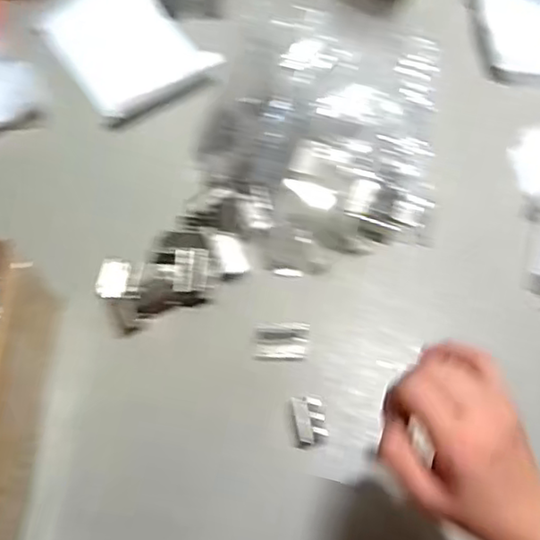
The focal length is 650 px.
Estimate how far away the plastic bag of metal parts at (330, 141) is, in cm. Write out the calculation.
Edge pixels: (317, 8), (317, 274)
Real size ≈ 26.6 cm
Size in pixels = 274 − 8 = 266 px
Depth = focal length × real size / size in pixels = 650 × 26.6 / 266 = 65.0 cm
